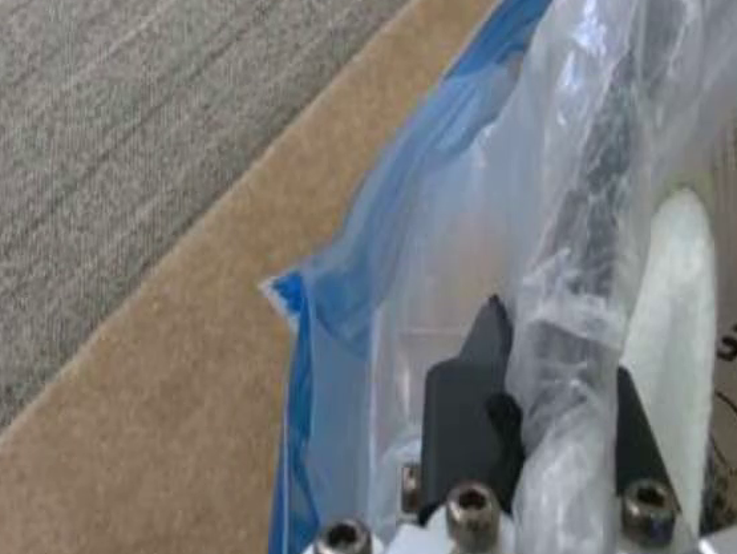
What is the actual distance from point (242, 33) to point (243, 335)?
0.26 meters

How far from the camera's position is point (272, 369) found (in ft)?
1.60

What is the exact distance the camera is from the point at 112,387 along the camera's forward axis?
0.48 metres

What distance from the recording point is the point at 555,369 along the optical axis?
0.349 ft

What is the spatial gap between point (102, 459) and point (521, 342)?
40.9cm

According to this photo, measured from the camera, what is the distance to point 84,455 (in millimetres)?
460

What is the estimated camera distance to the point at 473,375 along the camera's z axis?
0.397 ft

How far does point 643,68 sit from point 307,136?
1.601 ft

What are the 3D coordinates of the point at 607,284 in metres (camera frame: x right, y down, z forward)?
(0.042, 0.001, 0.110)

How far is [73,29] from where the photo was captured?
2.147ft

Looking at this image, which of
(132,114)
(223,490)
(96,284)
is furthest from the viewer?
(132,114)

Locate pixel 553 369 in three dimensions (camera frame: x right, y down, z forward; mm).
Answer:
(31, 12, 106)

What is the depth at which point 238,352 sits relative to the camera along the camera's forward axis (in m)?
0.49

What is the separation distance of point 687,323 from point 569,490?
61 mm

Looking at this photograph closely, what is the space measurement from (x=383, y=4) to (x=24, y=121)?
1.086 ft

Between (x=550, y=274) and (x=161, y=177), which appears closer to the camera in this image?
(x=550, y=274)

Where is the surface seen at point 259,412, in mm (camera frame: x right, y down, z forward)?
(-75, 73, 471)

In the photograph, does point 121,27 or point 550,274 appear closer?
point 550,274

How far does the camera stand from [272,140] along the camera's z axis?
593mm

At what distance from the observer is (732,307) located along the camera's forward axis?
182 mm

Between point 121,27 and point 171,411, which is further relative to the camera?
point 121,27

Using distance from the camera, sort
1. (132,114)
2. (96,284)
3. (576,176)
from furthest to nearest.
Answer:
(132,114), (96,284), (576,176)
